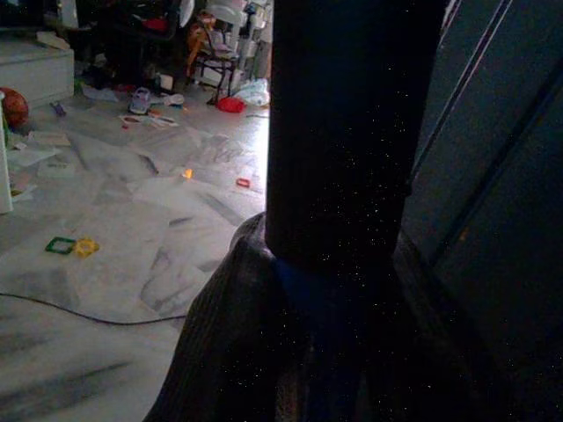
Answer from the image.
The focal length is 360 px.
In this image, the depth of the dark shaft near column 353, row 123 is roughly 0.05 meters.
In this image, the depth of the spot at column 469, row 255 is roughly 0.37 meters.
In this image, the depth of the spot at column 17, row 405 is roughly 0.76 meters.
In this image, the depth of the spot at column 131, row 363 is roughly 0.88 meters.
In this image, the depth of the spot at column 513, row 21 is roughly 0.29 meters.
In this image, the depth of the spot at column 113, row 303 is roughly 1.02 meters.
